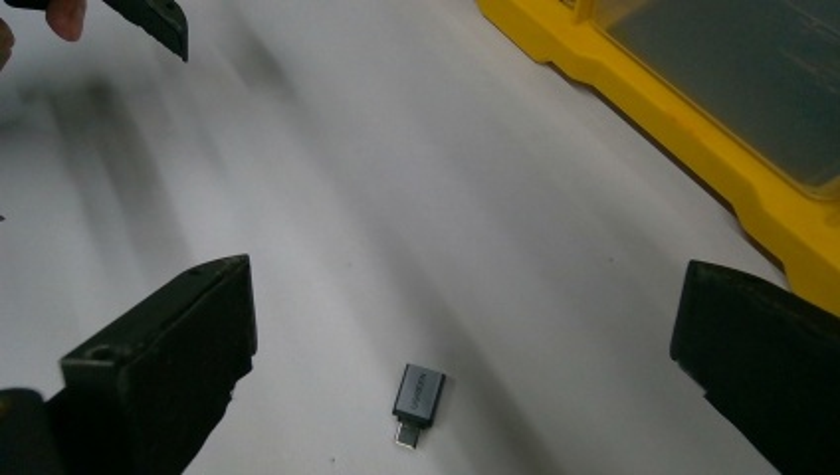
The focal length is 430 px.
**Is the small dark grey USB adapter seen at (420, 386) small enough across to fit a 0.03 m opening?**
Yes.

